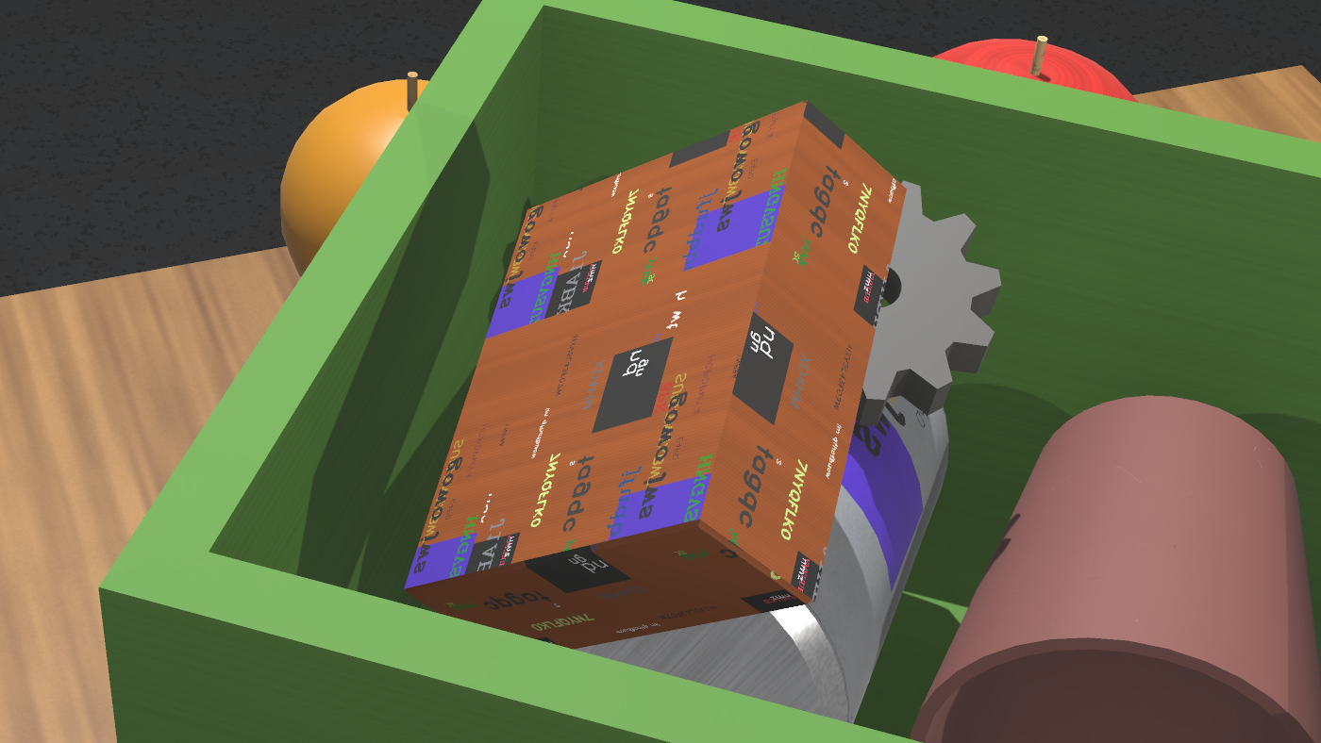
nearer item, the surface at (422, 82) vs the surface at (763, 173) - the surface at (763, 173)
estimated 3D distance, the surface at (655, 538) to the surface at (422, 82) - 25.1 centimeters
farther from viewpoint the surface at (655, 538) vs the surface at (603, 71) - the surface at (603, 71)
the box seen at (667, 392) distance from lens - 36.9 centimeters
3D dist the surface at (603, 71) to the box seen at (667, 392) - 14.8 centimeters
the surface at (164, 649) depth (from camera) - 36.1 centimeters
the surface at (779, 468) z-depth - 36.0 centimeters
